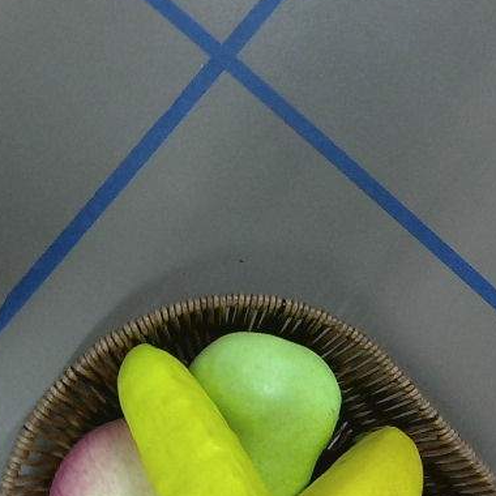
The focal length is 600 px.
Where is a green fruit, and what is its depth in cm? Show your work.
Pixel: (272, 387)
Endpoints: (236, 333), (317, 456)
Size in pixels = sqrt((317 - 236)**2 + (456 - 333)**2) = 147 px
Physical size ~ 6.8 cm
Distance = focal length * physical size / size in pixels = 600 * 6.8 / 147 = 27.8 cm
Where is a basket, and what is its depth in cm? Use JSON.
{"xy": [379, 397], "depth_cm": 33.0}
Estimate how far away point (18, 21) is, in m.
0.324
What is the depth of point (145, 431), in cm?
24.8
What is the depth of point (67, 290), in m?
0.328
